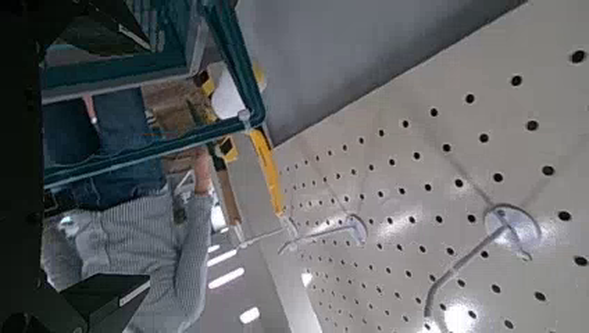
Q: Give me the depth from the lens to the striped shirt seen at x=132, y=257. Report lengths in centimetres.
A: 95.5cm
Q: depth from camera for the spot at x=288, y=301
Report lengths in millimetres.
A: 2304mm
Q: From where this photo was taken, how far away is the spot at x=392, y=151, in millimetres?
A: 277mm
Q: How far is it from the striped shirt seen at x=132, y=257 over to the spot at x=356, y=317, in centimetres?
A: 81.0cm
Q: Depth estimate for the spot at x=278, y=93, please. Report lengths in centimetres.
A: 47.7cm
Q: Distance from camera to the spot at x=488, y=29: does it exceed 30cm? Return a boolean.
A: false
